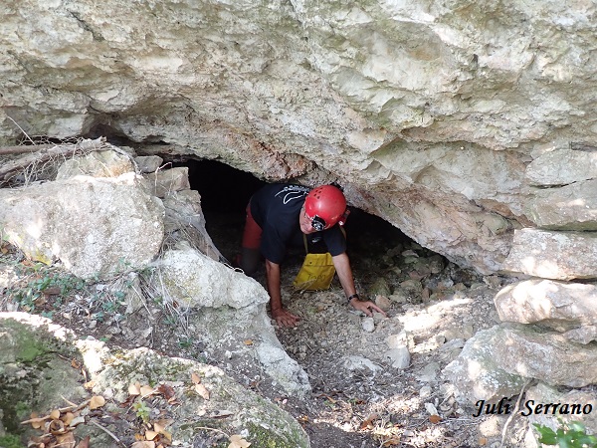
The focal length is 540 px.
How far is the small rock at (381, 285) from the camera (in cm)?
486.3
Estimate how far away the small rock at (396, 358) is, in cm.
363.3
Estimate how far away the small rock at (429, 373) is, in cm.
345.1
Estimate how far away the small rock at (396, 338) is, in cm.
379.7
